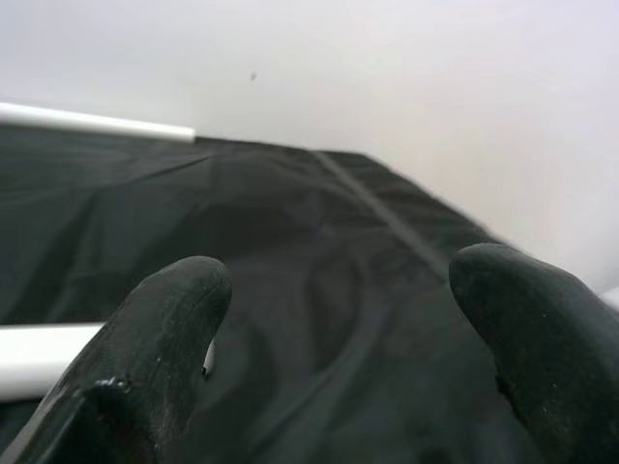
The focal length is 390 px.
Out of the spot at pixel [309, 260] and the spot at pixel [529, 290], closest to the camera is the spot at pixel [529, 290].
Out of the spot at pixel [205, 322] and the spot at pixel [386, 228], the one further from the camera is the spot at pixel [386, 228].
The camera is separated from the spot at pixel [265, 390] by 16.7cm.
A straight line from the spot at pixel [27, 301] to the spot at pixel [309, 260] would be 17.0cm long.
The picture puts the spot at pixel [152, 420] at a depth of 6.0cm.
